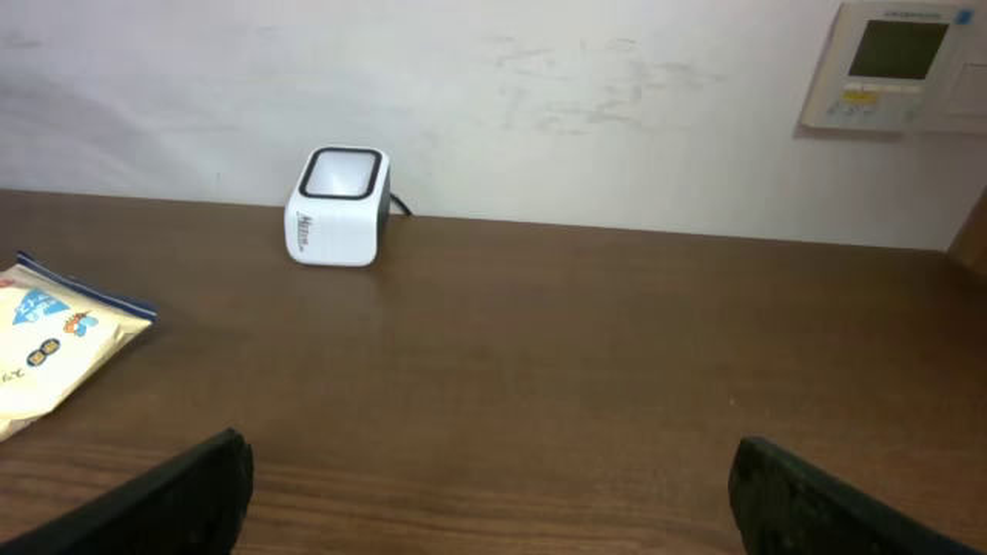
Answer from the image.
is the robot's hand on the left or right of the yellow packet in this shot?
=> Right
Does the white scanner have to move farther from or closer to the camera to get to the yellow packet?
=> Closer
As seen in the frame, should the white scanner be carried up or down to reach the yellow packet?
=> Down
From the camera's view, to reach the white scanner, which way must the yellow packet travel horizontally?
=> Right
